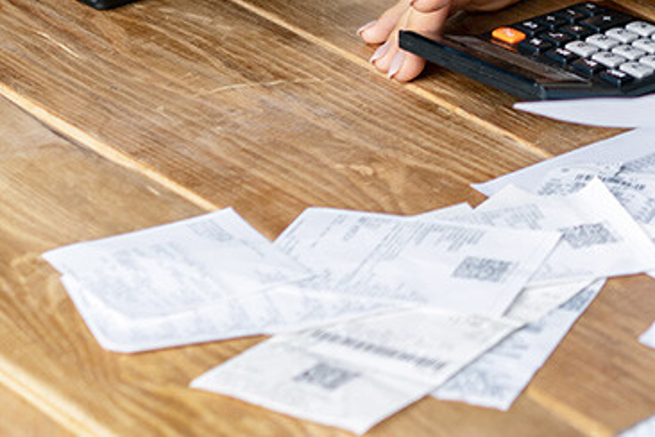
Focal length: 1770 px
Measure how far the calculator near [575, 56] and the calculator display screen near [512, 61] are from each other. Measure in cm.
about 3.0 cm
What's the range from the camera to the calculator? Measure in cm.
about 81.2 cm
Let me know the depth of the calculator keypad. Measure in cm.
about 82.4 cm
